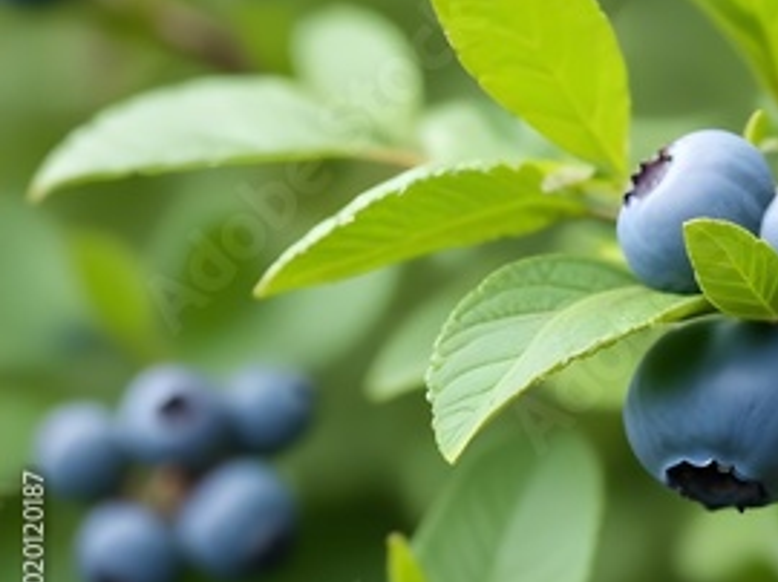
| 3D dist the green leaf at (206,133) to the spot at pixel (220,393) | 67 millimeters. |
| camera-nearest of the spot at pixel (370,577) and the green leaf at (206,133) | The green leaf at (206,133). |
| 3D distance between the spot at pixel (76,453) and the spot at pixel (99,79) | 74 millimeters. |
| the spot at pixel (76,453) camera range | 304 millimeters. |
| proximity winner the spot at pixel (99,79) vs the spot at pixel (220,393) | The spot at pixel (220,393). |
